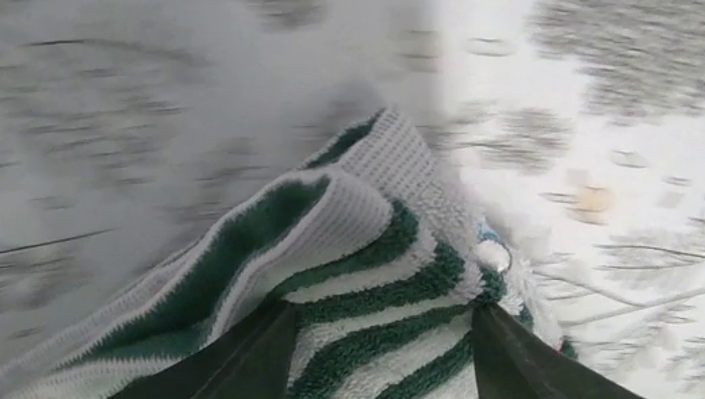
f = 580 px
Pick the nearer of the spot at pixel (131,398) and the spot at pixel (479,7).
the spot at pixel (131,398)
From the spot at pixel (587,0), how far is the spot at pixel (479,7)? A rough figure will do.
1 inch
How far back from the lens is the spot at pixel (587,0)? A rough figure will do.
5 inches
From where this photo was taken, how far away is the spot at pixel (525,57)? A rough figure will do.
5 inches
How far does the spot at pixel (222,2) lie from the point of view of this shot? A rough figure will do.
5 inches
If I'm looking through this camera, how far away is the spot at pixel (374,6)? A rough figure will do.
5 inches
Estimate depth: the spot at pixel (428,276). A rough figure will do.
5 inches
